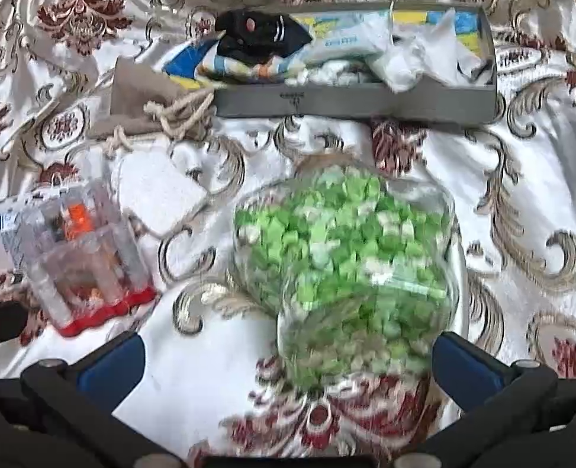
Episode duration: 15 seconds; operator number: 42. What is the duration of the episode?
15 seconds.

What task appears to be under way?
Picking up or sorting assorted household items.

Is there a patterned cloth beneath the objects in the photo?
Yes, the objects rest on a cloth with an ornate pattern.

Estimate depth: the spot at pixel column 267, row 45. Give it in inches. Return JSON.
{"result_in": 19}

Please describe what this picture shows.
A gripper's two fingers reach over an ornately patterned cloth holding a clear bag of green and pale pieces, a clear container with a red base, a drawstring pouch, and a grey tray of assorted items.

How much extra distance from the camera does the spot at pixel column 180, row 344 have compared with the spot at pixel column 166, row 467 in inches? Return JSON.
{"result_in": 9}

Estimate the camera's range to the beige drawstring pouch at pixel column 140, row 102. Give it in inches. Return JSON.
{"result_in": 19}

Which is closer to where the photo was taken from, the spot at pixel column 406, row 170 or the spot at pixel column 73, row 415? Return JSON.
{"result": "spot at pixel column 73, row 415"}

